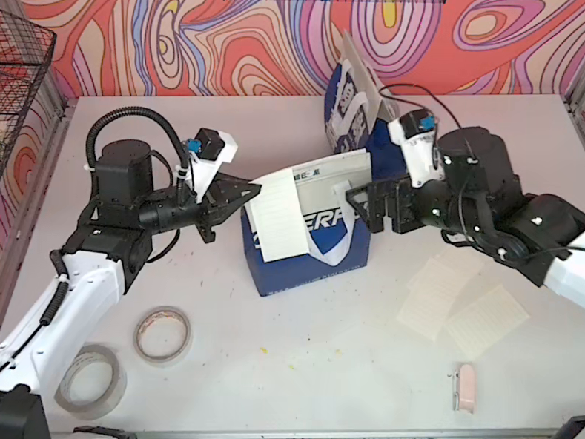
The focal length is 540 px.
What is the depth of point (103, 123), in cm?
58.7
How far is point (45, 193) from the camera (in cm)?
108.0
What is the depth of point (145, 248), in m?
0.643
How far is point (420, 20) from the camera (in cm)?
112.1
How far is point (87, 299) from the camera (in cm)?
53.0
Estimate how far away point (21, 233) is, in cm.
106.5
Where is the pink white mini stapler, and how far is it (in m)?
(466, 374), 0.820 m
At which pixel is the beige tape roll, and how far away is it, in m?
(162, 334), 0.890 m
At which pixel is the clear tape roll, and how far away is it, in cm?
(64, 396), 82.3 cm
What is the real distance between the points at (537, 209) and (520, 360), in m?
0.469
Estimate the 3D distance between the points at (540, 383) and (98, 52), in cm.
103.8
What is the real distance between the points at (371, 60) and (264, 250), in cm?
56.1
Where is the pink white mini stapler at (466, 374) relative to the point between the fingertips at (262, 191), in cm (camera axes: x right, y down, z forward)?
30.6, 27.9, 5.1
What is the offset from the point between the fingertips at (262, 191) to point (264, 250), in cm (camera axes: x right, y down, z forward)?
0.1, 9.0, 4.1
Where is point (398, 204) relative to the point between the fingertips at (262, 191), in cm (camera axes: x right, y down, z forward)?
17.2, 0.7, -11.1
